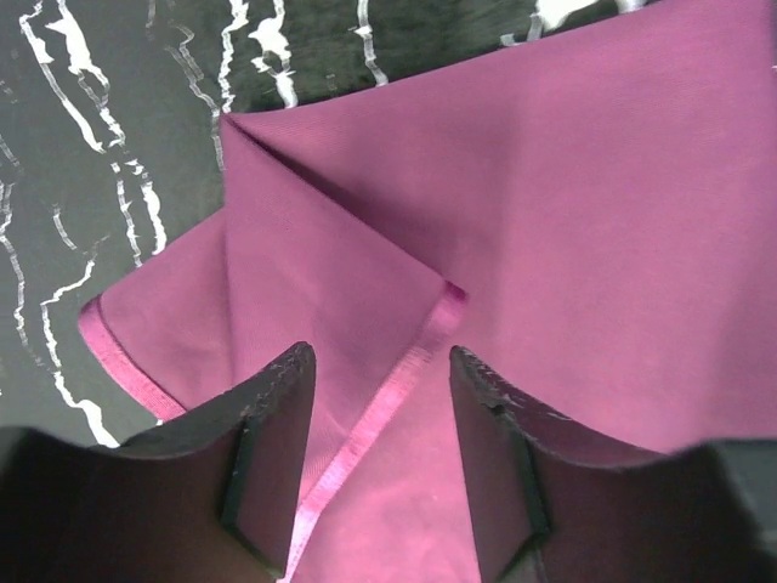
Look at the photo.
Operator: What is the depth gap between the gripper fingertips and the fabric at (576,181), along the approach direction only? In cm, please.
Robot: Around 4.3 centimetres forward.
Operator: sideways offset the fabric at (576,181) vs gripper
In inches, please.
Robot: That's 2.4 inches to the right.
